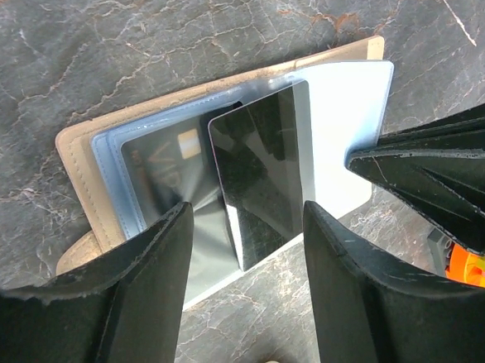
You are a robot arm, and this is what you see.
| gripper lateral delta to the tan wallet near (104,236) | 5.6 centimeters to the left |
